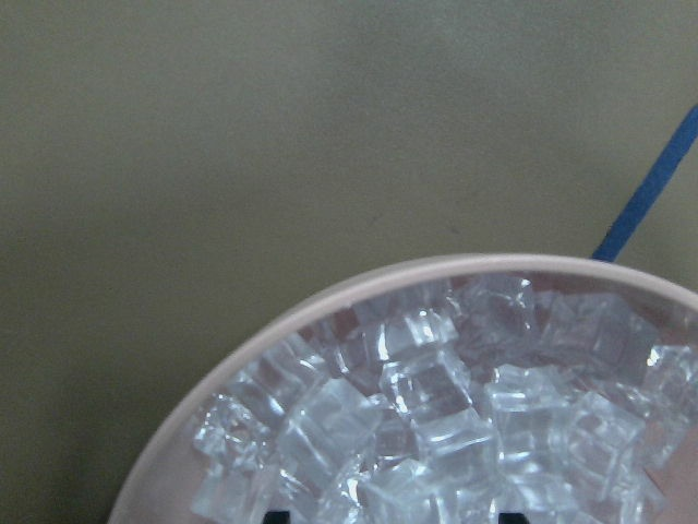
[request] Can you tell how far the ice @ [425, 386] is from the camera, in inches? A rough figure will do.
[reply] 7 in
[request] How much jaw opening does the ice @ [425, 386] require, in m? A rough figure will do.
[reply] 0.03 m
